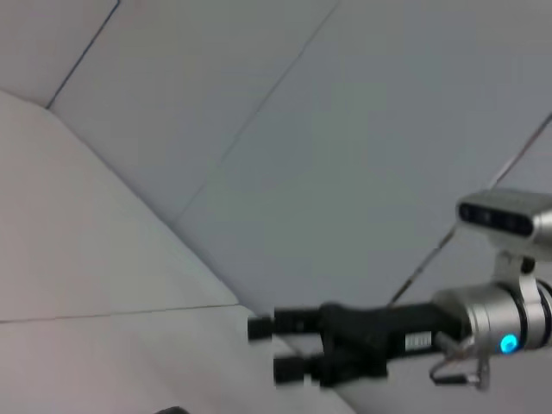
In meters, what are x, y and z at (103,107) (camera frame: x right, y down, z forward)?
(-0.316, -0.195, 1.001)

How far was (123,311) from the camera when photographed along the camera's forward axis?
573 mm

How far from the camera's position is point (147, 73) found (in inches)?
38.25

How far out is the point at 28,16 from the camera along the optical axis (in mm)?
897

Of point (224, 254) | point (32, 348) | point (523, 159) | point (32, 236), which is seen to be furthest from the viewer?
point (224, 254)

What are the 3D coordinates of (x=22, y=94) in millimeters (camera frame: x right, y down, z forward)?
(-458, -215, 983)

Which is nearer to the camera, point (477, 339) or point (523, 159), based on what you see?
point (477, 339)

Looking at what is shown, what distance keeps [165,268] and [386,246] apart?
12.80 inches

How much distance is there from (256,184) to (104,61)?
1.318 feet

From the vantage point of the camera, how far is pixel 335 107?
2.725ft

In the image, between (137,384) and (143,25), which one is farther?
(143,25)

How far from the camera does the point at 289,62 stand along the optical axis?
86.9 centimetres

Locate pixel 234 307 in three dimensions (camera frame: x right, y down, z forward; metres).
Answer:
(-0.054, 0.148, 0.799)

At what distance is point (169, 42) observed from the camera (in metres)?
0.960

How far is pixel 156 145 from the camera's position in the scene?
3.120 ft

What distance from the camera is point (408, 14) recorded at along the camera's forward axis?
2.633ft

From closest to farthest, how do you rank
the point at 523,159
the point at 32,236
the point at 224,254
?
the point at 32,236 < the point at 523,159 < the point at 224,254

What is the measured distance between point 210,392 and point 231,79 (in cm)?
54.8

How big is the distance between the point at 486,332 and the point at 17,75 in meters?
0.885

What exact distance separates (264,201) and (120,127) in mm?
328

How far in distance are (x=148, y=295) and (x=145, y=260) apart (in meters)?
0.094

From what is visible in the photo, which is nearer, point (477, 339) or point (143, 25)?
point (477, 339)

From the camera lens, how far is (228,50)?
0.914 m
